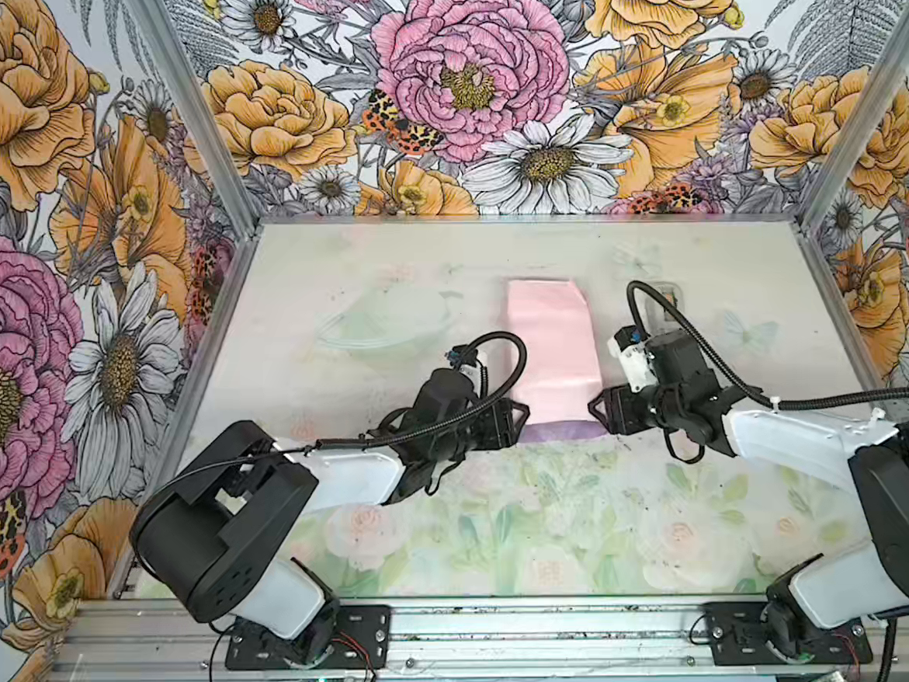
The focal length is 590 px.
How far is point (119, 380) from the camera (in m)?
0.865
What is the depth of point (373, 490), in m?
0.624
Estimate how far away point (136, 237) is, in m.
0.910
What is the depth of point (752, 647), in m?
0.741
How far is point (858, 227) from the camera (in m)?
1.132
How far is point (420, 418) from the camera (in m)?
0.714
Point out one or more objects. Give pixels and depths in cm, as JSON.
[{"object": "aluminium front rail", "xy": [490, 644], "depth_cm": 76.5}]
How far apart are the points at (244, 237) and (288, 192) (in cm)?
14.8
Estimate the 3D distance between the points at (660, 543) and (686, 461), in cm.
15.1
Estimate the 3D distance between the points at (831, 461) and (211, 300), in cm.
106.6
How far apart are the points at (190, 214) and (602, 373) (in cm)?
78.6
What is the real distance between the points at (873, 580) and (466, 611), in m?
0.492
